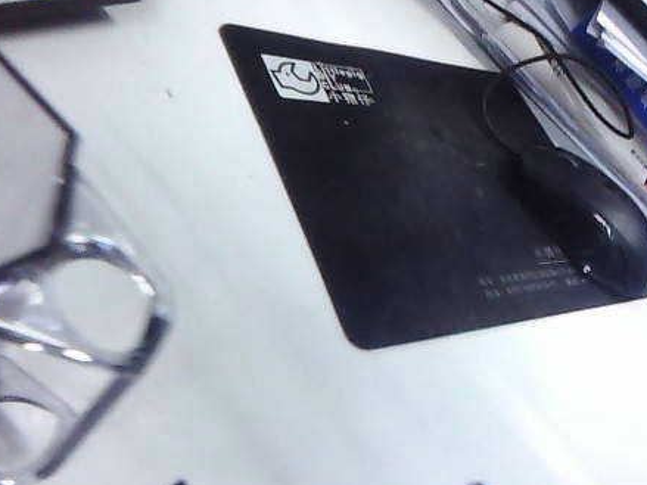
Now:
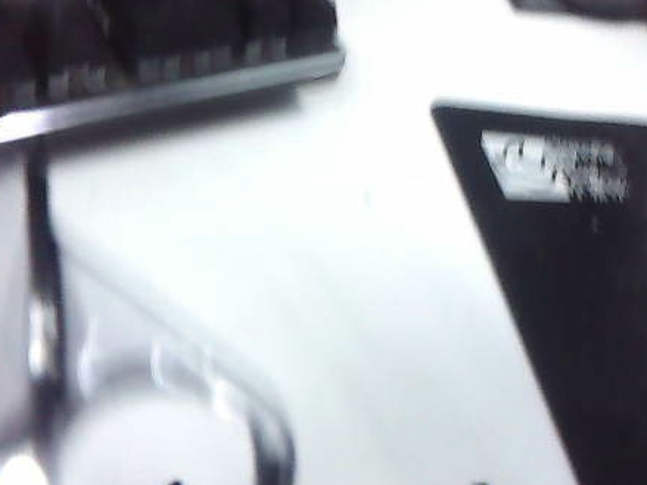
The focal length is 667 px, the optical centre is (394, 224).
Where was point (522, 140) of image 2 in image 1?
[293, 60]
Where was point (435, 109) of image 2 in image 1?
[223, 32]
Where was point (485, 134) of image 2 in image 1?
[264, 54]
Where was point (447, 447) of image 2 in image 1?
[233, 253]
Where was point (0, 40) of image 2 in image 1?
out of view
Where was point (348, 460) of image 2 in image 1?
[163, 258]
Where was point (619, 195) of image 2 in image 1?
[365, 104]
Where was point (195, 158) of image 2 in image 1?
[25, 54]
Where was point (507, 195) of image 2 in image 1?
[280, 98]
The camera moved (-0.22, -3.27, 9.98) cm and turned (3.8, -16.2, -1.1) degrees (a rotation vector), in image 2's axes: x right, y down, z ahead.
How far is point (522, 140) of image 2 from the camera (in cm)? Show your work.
Same point in image 1: (293, 60)
Lens distortion: small
With the camera's turn undone = (293, 60) rotated by (-3.8, 16.2, 1.1) degrees = (486, 107)
Disparity in x = 486 - 522 = -36 px
Pixels from centre = 486 - 394 = 92 px
Depth = (focal length * move right - pixels from centre * move ahead) / disparity = (667 * (-0.22) - 92 * 9.98) / (-36) = (-146.74 - 918.16) / (-36) = -1064.9 / (-36) = 29.6 cm
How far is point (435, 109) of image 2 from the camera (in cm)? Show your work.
Same point in image 1: (223, 32)
Lens distortion: small
With the camera's turn undone = (223, 32) rotated by (-3.8, 16.2, 1.1) degrees = (420, 83)
Disparity in y = 83 - 109 = -26 px
Pixels from centre = 83 - 224 = -141 px
Depth = (focal length * move down - pixels from centre * move ahead) / disparity = (667 * (-3.27) - (-141) * 9.98) / (-26) = (-2181.09 - (-1407.18)) / (-26) = -773.91 / (-26) = 29.8 cm
